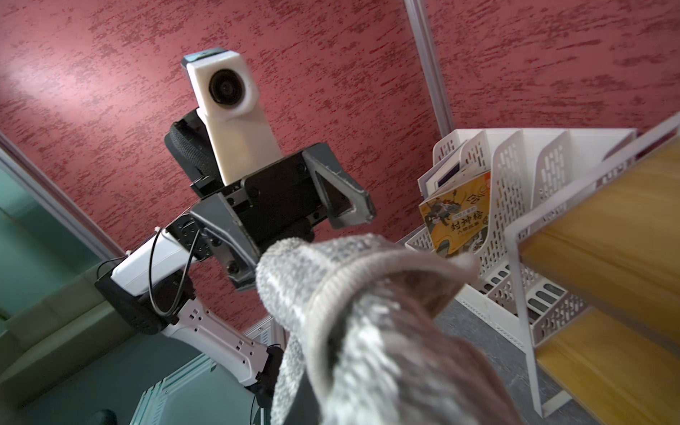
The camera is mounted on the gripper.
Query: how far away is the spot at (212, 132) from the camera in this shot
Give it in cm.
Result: 16.1 cm or so.
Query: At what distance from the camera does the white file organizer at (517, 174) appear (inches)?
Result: Its depth is about 20.6 in.
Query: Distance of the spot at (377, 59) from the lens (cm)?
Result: Looks like 68.6 cm.
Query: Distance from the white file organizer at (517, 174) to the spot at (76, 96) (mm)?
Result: approx 987 mm
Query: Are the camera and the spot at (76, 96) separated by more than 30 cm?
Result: yes
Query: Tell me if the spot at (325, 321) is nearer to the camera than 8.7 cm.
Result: yes
